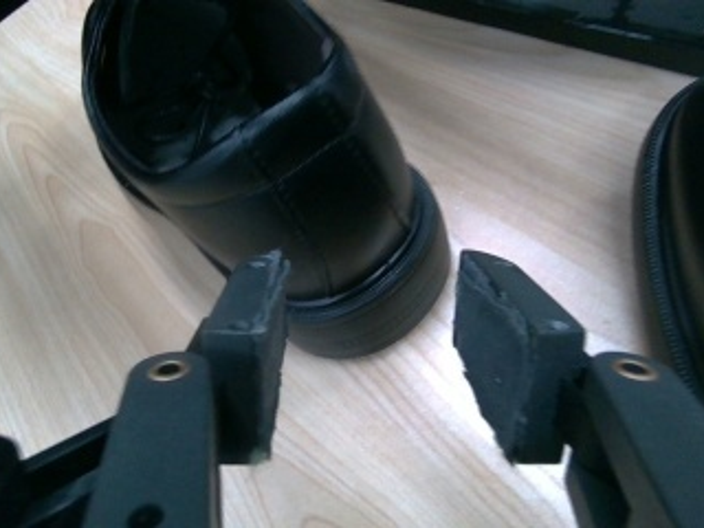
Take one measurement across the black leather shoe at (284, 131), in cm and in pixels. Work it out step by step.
Actual size ~ 6.5 cm
Edge pixels: (189, 236), (351, 59)
Size in pixels = sqrt((351 - 189)**2 + (236 - 59)**2) = 240 px
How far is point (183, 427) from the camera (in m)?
0.058
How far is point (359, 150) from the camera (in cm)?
12.3
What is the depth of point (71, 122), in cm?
32.5
